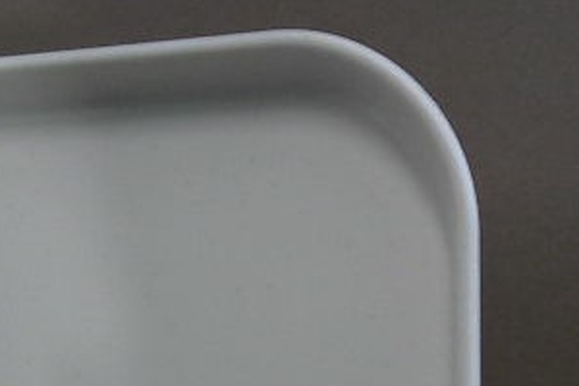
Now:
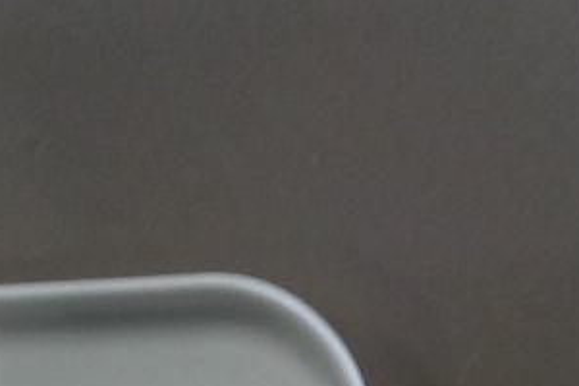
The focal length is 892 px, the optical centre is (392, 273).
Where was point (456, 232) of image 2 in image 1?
[552, 176]
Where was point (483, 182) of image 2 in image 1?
out of view
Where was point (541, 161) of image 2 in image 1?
out of view
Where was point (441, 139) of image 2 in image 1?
[542, 84]
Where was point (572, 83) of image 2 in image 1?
out of view
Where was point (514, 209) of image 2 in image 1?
out of view
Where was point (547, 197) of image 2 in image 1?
out of view
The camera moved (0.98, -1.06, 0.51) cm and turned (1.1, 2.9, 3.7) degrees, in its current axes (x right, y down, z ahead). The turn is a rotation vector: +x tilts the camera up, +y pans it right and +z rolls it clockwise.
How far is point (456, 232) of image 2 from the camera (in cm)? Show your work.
Match in image 1: (552, 176)
Lens distortion: small
Corrected for the turn = (552, 176) rotated by (-1.1, -2.9, -3.7) degrees = (500, 185)
Disparity in y = 185 - 232 = -47 px
Pixels from centre = 185 - 273 = -88 px
Depth = (focal length * move down - pixels from centre * move ahead) / disparity = (892 * (-1.06) - (-88) * 0.51) / (-47) = (-945.52 - (-44.88)) / (-47) = -900.64 / (-47) = 19.2 cm
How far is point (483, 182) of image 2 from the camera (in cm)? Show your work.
Match in image 1: out of view, so can't triangulate
Depth: about 19.3 cm
